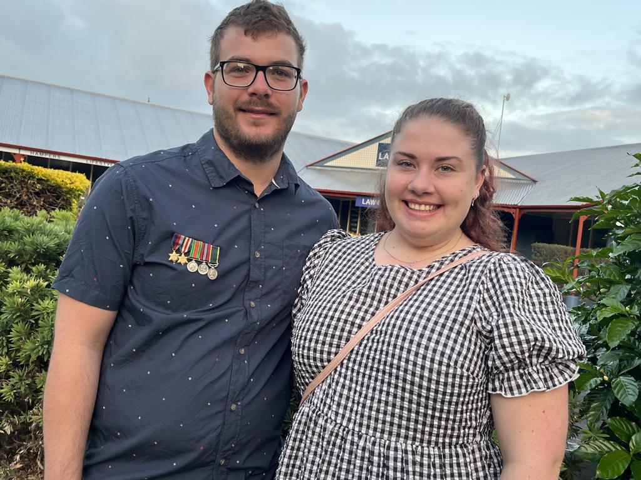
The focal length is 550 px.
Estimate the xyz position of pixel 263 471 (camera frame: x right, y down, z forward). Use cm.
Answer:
(-21, 87, 206)

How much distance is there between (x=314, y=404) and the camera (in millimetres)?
1902

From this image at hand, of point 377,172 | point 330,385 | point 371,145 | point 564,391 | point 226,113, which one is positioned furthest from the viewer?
point 371,145

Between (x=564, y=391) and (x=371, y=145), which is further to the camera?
(x=371, y=145)

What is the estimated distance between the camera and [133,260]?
1965 mm

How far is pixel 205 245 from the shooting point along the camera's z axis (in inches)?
79.4

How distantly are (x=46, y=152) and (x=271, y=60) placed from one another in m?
20.6

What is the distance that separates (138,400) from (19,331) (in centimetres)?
129

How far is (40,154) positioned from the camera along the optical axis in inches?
789

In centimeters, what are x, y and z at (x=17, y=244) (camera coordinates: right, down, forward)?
(-173, 3, 313)

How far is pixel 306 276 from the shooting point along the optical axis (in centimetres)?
222

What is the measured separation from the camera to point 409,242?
82.8 inches

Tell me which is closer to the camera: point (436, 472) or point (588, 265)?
point (436, 472)

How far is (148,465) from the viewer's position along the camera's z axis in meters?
1.89

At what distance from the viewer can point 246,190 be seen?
219 centimetres

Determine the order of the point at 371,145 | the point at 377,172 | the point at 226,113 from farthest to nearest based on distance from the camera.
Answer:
the point at 371,145 → the point at 377,172 → the point at 226,113

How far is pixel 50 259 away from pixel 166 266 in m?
1.62

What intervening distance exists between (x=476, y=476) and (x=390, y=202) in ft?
3.20

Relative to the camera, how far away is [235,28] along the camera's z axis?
2201 millimetres

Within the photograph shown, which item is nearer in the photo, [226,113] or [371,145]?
[226,113]

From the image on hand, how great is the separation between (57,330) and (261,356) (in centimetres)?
71

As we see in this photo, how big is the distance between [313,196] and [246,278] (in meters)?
0.63

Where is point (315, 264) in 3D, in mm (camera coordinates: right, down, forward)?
(-22, 102, 2250)
